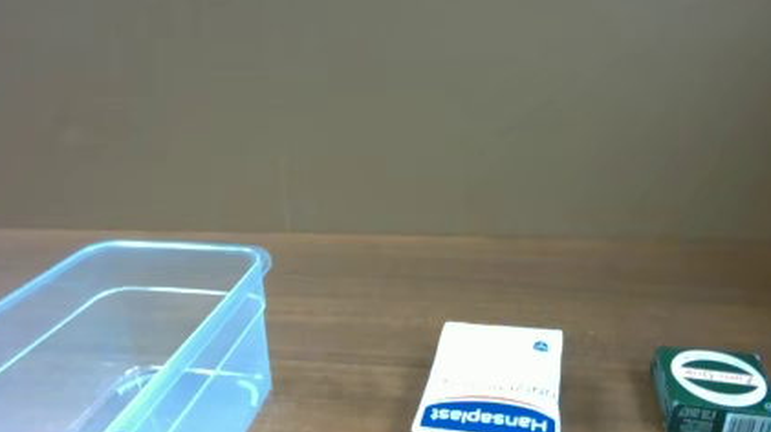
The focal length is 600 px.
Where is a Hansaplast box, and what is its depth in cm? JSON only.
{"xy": [491, 401], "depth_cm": 33.1}
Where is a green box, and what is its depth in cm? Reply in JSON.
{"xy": [720, 390], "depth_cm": 35.6}
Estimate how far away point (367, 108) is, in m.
0.584
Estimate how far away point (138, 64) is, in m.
0.583
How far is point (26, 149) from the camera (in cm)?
63.4
